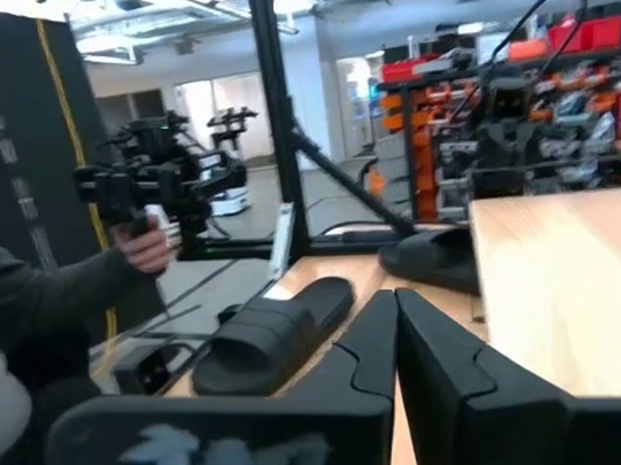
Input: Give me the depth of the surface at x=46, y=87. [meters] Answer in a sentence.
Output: In camera coordinates, the surface at x=46, y=87 has a depth of 2.32 m.
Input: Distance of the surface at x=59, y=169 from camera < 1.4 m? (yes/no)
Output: no
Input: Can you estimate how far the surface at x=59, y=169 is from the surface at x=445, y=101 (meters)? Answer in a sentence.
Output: The segment joining the surface at x=445, y=101 and the surface at x=59, y=169 has a length of 2.07 m.
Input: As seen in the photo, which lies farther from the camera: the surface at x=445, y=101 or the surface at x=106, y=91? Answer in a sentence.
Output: Of the surface at x=445, y=101 and the surface at x=106, y=91, the more distant from the viewpoint is the surface at x=106, y=91.
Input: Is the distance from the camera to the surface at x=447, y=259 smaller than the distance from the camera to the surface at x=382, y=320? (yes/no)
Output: no
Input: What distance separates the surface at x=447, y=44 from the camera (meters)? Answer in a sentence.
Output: The camera is separated from the surface at x=447, y=44 by 3.11 m.
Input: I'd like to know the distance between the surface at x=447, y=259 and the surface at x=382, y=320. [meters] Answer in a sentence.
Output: The segment joining the surface at x=447, y=259 and the surface at x=382, y=320 has a length of 0.56 m.
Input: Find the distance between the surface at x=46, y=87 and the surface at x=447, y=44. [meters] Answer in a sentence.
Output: The Euclidean distance from the surface at x=46, y=87 to the surface at x=447, y=44 measures 2.56 m.
